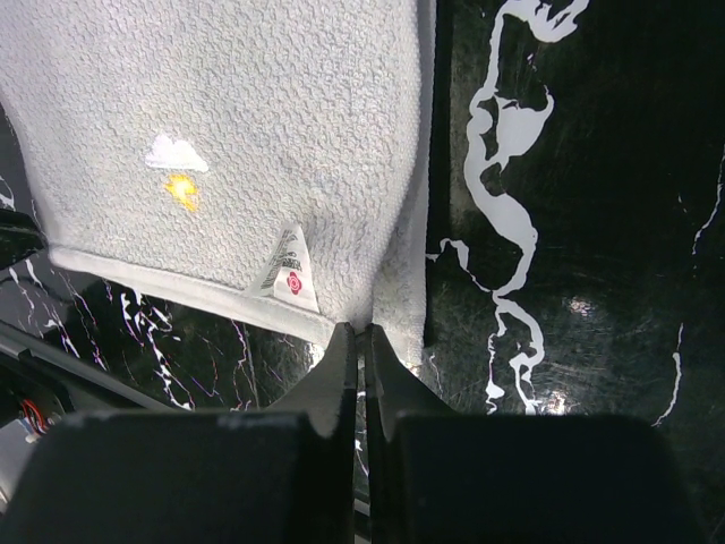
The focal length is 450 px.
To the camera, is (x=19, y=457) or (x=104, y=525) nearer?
(x=104, y=525)

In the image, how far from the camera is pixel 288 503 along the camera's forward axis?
34 mm

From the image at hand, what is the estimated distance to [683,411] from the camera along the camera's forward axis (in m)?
0.140

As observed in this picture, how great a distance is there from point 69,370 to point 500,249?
15.25 inches

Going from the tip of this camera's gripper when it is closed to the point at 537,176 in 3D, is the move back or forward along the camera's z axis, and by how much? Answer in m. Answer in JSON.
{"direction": "back", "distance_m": 0.019}

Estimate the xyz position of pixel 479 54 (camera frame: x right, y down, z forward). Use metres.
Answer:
(0.032, -0.062, 0.123)

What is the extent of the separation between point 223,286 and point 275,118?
0.086 meters

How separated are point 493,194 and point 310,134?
0.067 meters

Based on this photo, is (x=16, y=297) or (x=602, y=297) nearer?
(x=602, y=297)

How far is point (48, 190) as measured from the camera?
0.244 meters

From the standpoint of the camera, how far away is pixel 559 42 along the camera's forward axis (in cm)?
11.3

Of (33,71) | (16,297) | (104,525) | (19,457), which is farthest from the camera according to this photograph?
(19,457)

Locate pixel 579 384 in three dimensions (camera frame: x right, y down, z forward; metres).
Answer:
(0.074, 0.037, 0.153)

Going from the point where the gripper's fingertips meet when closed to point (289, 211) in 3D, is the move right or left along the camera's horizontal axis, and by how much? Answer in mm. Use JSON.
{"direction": "left", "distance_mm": 29}

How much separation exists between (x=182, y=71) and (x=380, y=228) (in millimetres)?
99

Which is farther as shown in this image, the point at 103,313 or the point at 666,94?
the point at 103,313

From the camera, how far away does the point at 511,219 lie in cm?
13.9

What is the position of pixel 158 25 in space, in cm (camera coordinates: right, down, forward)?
(-8.0, -9.6, 16.8)

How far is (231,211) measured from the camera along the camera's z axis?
188mm

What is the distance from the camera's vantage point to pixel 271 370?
235 millimetres

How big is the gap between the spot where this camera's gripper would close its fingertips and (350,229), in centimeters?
4.0

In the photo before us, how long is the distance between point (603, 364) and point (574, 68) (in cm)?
9.2

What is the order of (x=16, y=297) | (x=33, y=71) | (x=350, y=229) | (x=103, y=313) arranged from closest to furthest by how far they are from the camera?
(x=350, y=229) → (x=33, y=71) → (x=103, y=313) → (x=16, y=297)

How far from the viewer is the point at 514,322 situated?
0.507 ft

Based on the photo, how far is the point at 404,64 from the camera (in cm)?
13.2

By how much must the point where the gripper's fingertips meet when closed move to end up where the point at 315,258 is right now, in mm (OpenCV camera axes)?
(-19, -26, 28)

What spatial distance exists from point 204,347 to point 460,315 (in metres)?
0.162
